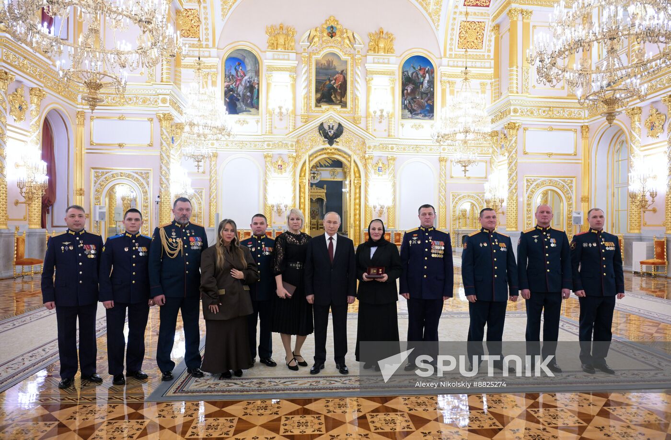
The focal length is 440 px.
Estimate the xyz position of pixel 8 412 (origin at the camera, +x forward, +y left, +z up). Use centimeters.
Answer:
(351, 258, -152)

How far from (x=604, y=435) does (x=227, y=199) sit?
62.5 feet

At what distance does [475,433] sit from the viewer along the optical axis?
3.21 meters

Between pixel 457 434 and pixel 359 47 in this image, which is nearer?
pixel 457 434

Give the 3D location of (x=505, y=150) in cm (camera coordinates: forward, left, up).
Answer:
(1441, -553, 225)

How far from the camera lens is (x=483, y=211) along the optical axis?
4695 millimetres

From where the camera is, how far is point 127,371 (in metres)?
4.30

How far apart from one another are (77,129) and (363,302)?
1309cm

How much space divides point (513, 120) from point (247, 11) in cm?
1373

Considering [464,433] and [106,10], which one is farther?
[106,10]

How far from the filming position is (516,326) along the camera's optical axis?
6633mm

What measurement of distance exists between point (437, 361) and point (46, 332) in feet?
16.8

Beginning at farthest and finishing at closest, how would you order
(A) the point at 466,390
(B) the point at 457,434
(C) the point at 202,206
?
(C) the point at 202,206, (A) the point at 466,390, (B) the point at 457,434

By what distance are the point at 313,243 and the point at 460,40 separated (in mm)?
20380

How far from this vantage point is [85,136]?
45.8 feet

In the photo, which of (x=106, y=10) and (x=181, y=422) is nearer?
(x=181, y=422)

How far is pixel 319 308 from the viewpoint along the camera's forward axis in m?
4.46

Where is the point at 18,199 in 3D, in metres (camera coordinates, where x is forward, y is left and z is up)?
(11.22, 8.00, 0.52)

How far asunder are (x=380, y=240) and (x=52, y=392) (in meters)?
3.27

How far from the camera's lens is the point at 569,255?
464 centimetres

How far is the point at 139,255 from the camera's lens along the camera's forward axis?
4.23 m

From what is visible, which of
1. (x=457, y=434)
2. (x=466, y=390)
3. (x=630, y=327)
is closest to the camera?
(x=457, y=434)

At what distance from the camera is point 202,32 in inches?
812
